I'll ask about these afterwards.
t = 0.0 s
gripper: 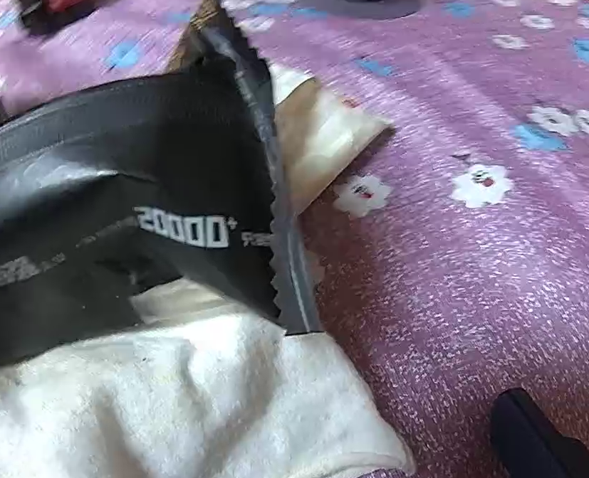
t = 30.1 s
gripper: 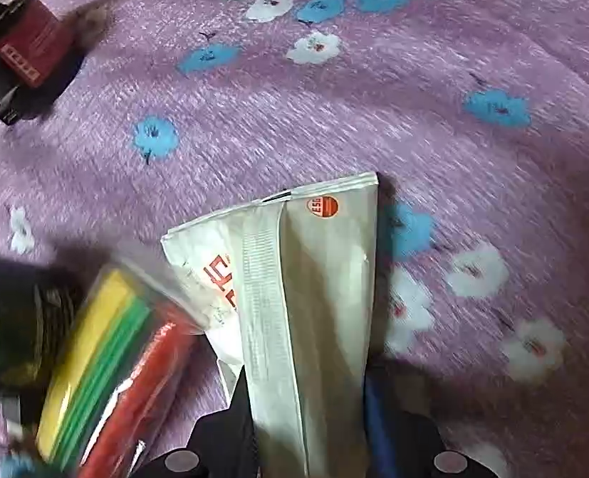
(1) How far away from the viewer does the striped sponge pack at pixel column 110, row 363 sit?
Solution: It's about 13.3 cm away.
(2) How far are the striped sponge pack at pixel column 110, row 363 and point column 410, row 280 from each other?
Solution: Roughly 10.2 cm.
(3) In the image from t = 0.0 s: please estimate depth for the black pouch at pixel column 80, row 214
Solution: It's 6.6 cm away.
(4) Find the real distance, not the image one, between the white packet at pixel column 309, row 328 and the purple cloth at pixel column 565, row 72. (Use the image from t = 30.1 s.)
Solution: ~13.2 cm
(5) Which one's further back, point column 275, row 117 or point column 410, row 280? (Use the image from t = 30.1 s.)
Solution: I think point column 275, row 117.
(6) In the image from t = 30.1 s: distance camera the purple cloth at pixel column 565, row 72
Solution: 13.2 cm from the camera.
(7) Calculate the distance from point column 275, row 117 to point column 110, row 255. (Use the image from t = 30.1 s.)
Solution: Best guess: 8.7 cm.
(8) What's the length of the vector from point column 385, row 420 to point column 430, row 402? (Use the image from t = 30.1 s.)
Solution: Just about 3.5 cm.
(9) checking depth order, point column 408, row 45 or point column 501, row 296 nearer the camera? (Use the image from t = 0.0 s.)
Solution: Point column 501, row 296, it seems.
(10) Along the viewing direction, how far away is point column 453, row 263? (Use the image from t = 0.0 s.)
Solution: Estimated at 13.4 cm.
